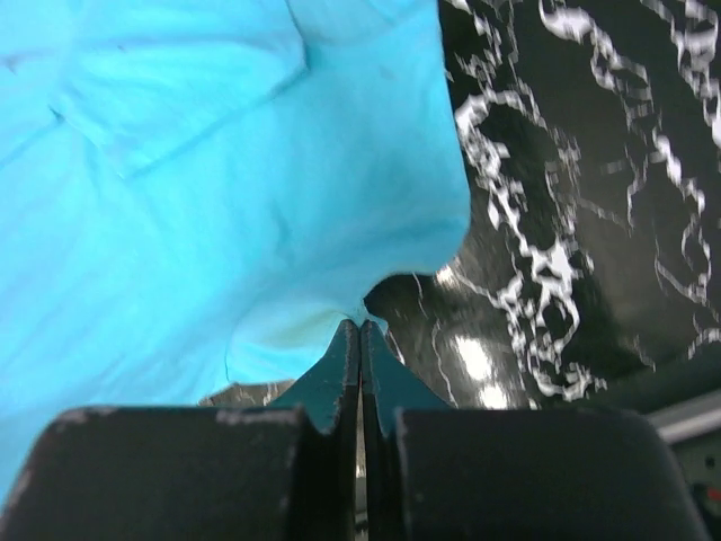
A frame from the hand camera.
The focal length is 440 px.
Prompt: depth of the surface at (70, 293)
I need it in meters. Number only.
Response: 0.337

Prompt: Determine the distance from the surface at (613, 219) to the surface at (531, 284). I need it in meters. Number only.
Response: 0.068

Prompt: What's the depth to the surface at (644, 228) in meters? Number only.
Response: 0.288

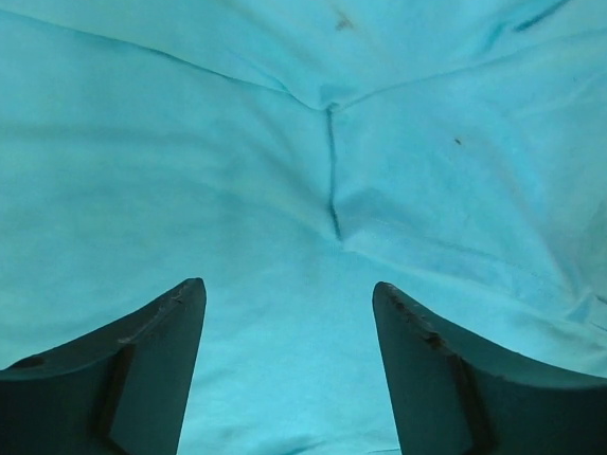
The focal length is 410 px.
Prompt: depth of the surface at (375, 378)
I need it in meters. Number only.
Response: 0.247

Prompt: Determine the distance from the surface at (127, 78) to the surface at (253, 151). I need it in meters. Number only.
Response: 0.069

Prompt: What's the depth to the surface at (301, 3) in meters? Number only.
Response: 0.203

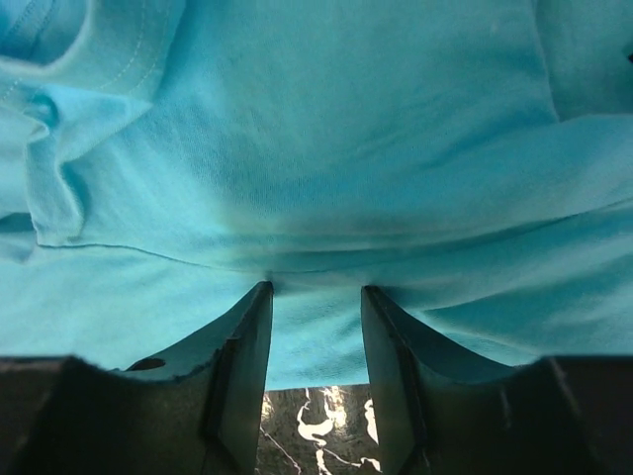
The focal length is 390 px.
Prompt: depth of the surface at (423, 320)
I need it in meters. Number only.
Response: 0.142

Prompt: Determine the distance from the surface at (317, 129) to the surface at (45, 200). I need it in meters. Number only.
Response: 0.105

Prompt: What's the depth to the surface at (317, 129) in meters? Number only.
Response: 0.116

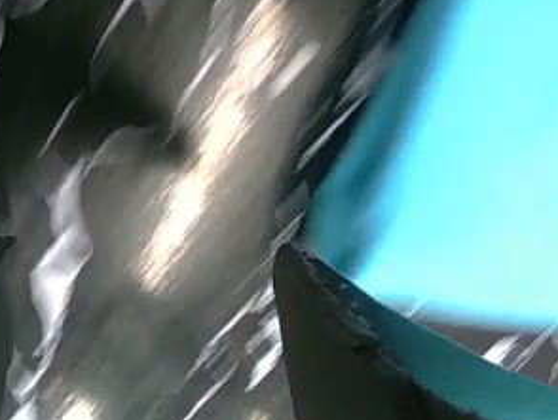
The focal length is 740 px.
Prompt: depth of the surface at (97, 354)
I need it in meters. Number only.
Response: 0.182

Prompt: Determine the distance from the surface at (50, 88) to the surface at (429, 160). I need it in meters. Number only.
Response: 0.096

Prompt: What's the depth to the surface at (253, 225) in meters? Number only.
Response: 0.184

